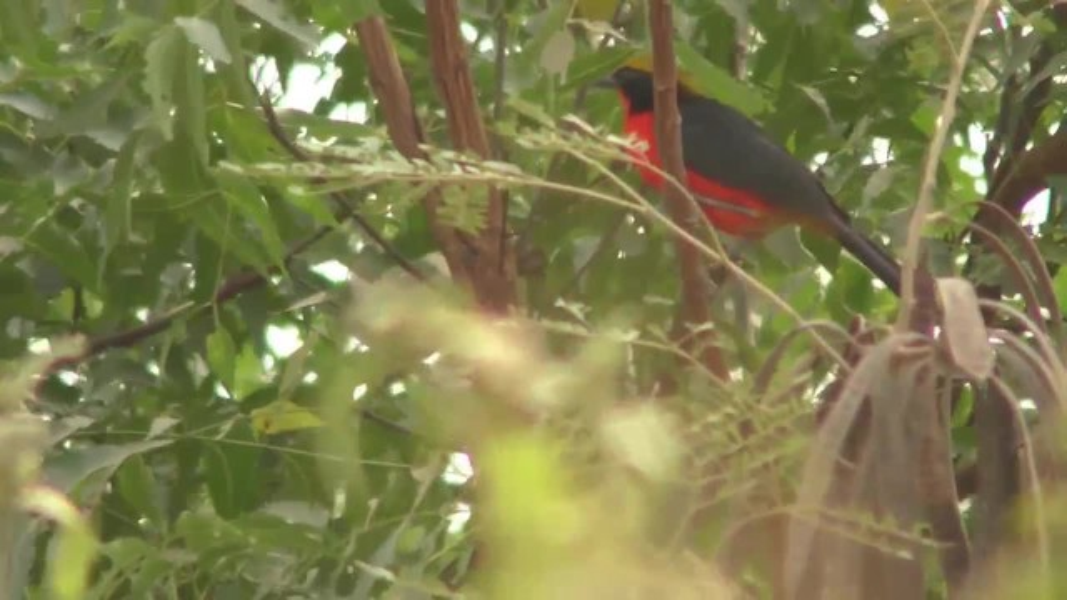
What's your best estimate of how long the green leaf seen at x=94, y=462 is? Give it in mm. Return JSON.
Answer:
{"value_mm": 77}
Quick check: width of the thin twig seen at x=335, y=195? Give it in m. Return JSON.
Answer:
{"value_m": 0.007}
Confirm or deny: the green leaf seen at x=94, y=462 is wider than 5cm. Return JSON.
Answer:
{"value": false}
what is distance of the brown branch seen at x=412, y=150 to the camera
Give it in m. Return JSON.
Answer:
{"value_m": 1.822}
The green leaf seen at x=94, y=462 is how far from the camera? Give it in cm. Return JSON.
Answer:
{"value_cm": 185.8}
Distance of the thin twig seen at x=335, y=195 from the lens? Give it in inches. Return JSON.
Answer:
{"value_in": 78.0}
